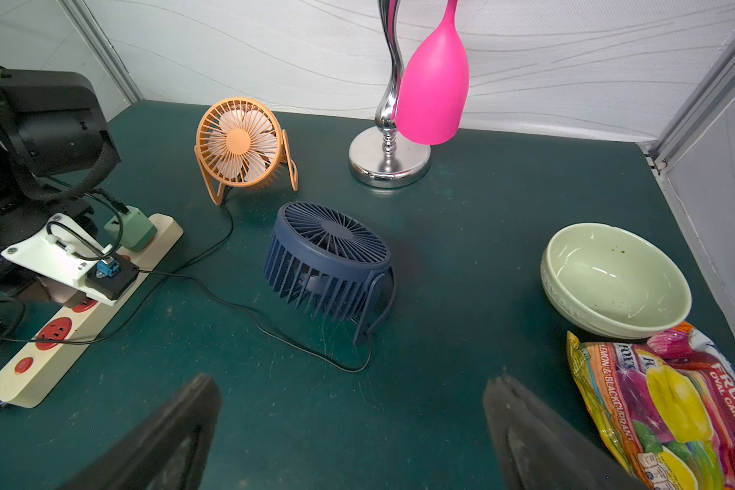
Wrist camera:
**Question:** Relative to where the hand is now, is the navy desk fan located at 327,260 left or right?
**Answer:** Left.

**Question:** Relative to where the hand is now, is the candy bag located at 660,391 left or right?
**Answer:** Right.

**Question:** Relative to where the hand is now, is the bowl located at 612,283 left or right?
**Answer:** Right.

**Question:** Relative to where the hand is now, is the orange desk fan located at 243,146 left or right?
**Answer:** Left.

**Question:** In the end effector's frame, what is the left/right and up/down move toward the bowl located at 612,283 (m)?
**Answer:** The sideways and vertical offset from the gripper's axis to the bowl located at 612,283 is 0.296 m to the right and 0.102 m down.

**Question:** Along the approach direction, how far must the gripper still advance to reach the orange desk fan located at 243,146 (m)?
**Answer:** Looks like 0.377 m.

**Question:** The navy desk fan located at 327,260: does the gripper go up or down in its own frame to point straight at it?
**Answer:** It's down in the gripper's frame.

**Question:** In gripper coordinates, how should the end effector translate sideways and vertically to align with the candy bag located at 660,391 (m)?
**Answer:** Go 0.243 m to the right and 0.114 m down.

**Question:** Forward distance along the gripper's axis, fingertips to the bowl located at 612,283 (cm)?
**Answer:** The bowl located at 612,283 is 20.0 cm ahead.

